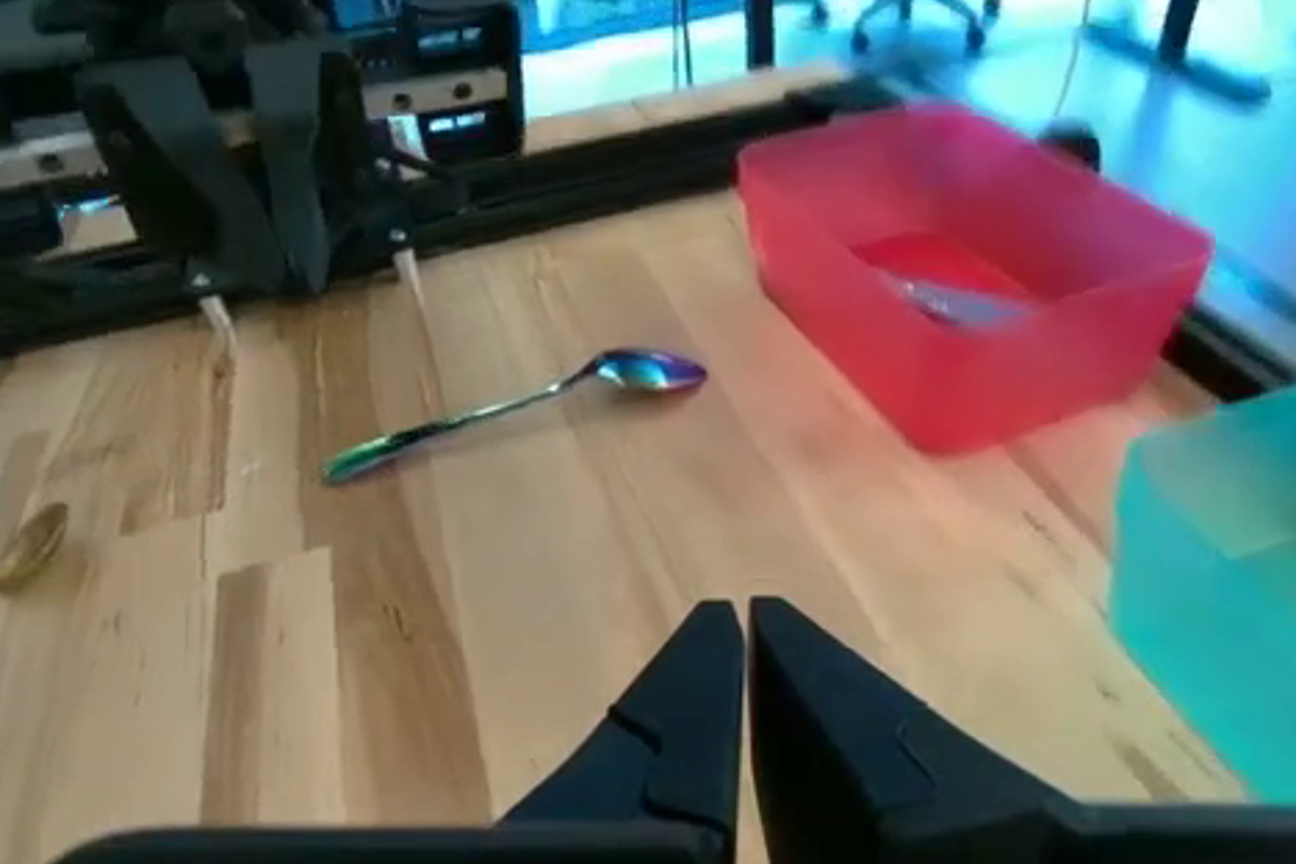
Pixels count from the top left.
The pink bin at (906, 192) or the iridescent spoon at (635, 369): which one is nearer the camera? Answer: The nearer one is the iridescent spoon.
